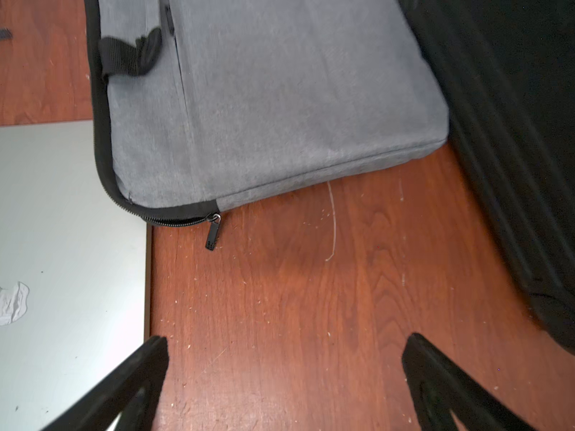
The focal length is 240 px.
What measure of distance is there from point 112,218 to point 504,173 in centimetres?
32.6

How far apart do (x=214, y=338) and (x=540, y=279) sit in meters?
0.26

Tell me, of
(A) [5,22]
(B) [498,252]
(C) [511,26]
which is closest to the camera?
(C) [511,26]

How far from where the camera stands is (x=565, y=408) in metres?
0.20

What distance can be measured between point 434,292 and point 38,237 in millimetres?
352

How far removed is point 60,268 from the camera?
0.678 feet

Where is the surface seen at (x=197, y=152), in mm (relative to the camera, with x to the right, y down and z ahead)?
(-74, -49, 200)

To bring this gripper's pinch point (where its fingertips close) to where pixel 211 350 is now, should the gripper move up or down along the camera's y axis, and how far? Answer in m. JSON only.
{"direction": "down", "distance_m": 0.055}

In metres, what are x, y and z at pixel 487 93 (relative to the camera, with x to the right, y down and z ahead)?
(0.149, -0.085, 0.177)

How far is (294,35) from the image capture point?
229 mm

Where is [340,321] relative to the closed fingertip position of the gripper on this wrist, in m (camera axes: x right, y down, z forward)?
(0.044, 0.036, 0.115)

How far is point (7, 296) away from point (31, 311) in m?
0.02

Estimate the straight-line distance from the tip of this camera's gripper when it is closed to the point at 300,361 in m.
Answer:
0.13

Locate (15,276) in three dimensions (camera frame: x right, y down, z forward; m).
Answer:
(-0.227, 0.047, 0.205)

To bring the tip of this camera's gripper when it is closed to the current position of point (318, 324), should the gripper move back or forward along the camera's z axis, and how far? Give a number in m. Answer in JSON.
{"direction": "forward", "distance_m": 0.114}

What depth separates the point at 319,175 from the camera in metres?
0.21

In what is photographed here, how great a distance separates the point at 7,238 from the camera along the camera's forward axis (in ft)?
0.70

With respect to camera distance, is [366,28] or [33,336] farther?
[366,28]

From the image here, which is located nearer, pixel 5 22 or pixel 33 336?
pixel 33 336

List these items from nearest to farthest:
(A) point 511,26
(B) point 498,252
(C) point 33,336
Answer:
(A) point 511,26 < (C) point 33,336 < (B) point 498,252

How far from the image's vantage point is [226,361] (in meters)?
0.20

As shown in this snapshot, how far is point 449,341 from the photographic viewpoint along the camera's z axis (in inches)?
8.27

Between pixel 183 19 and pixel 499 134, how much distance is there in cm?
28.6

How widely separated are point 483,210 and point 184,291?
29.0 centimetres

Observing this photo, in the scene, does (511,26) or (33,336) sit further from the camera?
(33,336)

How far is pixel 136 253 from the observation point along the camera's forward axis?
8.29 inches

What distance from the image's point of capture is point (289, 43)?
0.742 feet
